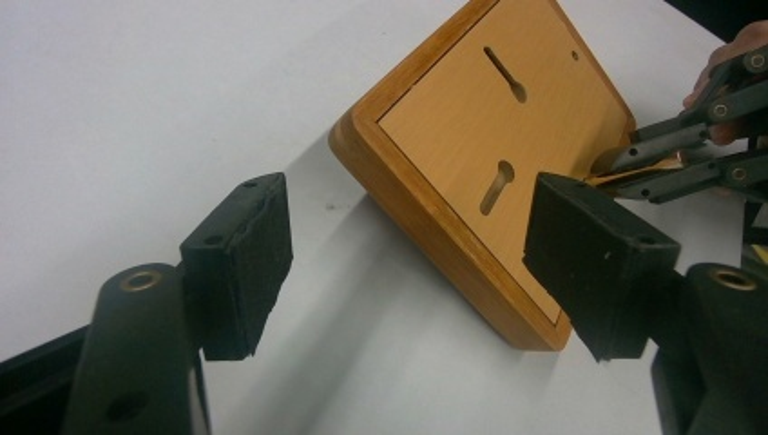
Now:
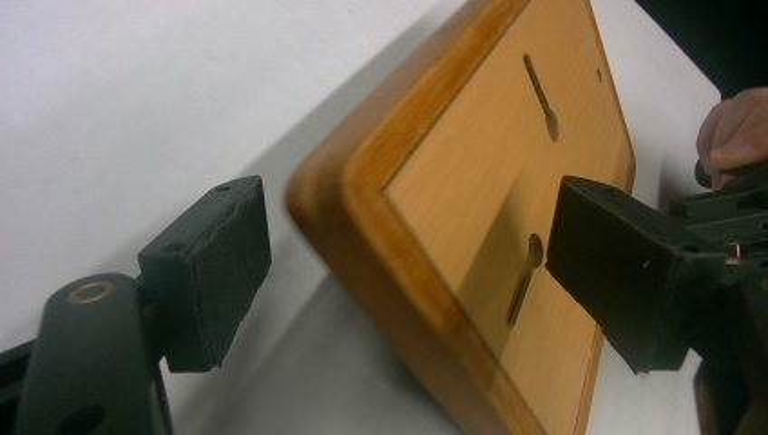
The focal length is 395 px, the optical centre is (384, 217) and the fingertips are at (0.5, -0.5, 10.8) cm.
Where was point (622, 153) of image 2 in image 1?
[612, 112]
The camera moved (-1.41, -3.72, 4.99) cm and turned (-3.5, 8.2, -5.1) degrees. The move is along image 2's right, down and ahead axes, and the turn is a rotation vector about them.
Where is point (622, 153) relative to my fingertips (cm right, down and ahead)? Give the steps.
Same point in image 1: (612, 112)
Lens distortion: small
With the camera's turn undone = (612, 112) rotated by (3.5, -8.2, 5.1) degrees = (554, 111)
Disparity in x = 554 - 622 = -68 px
Pixels from centre = 554 - 384 = 170 px
Depth = (focal length * move right - pixels from centre * move ahead) / disparity = (395 * (-1.41) - 170 * 4.99) / (-68) = (-556.95 - 848.3) / (-68) = -1405.25 / (-68) = 20.7 cm
Right of the camera = (x - centre x) * depth / focal length = (622 - 384) * 20.7 / 395 = 12.5 cm
Down from the camera = (y - centre y) * depth / focal length = (153 - 217) * 20.7 / 395 = -3.4 cm
From the fingertips = (right, down, depth) - fingertips = (12.5, -3.4, 20.7) - (0.5, -0.5, 10.8) = (12.0, -2.9, 9.9) cm
Would closing now pinch that exact spot? no
